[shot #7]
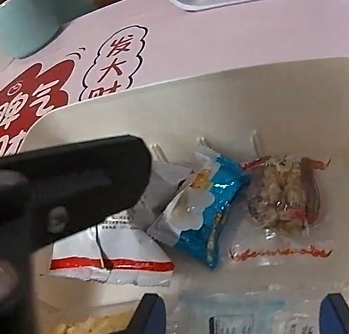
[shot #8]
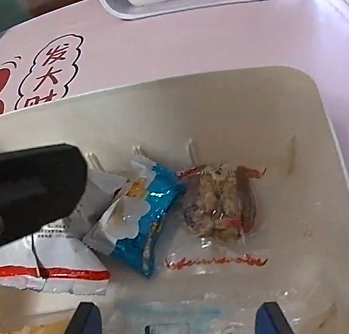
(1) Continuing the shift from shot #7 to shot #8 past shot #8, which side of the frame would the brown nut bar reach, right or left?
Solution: Left.
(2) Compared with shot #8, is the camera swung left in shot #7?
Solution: Yes.
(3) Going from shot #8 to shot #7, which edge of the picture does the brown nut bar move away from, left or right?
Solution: Left.
